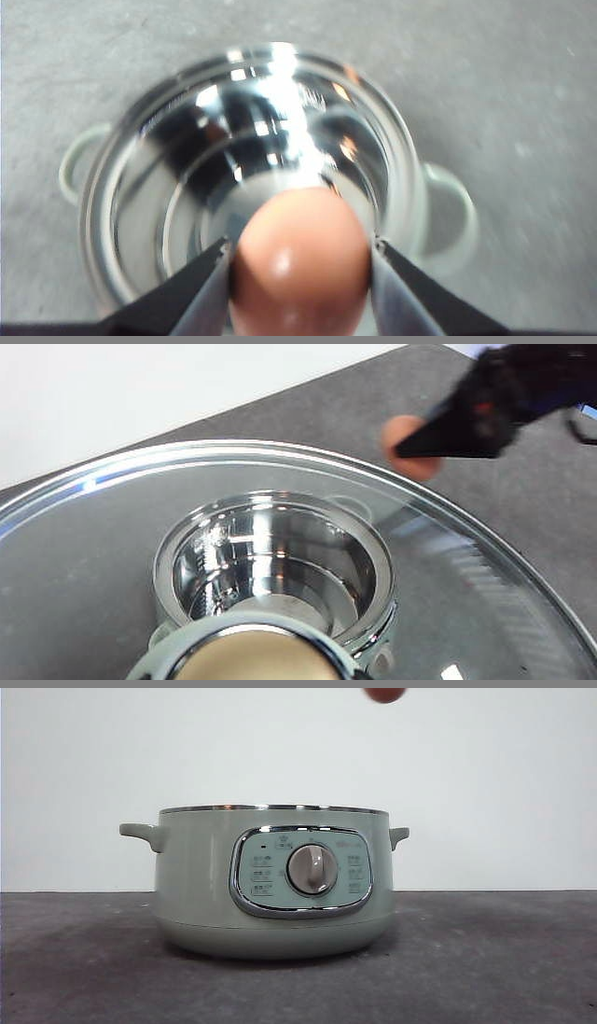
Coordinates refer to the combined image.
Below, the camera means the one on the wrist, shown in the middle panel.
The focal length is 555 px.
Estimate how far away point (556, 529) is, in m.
0.765
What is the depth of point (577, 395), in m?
0.394
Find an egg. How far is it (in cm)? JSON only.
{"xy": [400, 431], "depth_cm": 47.0}
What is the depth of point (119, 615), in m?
0.672
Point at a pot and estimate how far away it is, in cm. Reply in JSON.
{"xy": [274, 571], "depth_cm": 60.6}
